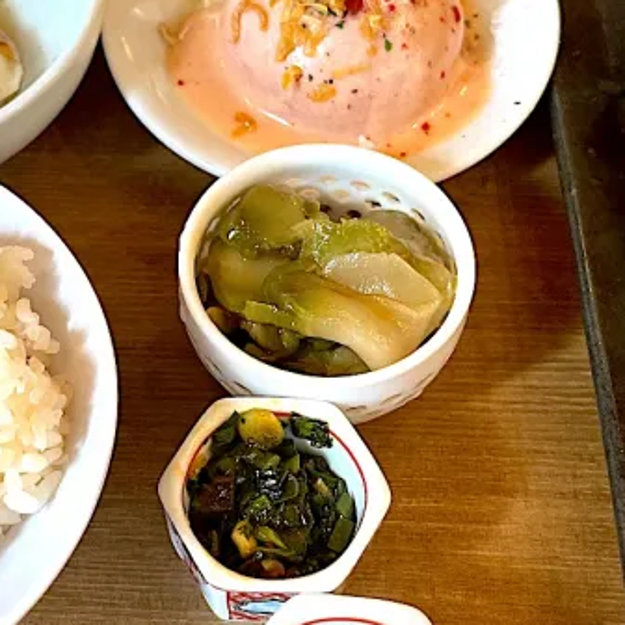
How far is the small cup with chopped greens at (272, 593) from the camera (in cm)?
31.8
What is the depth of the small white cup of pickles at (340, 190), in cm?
34.9
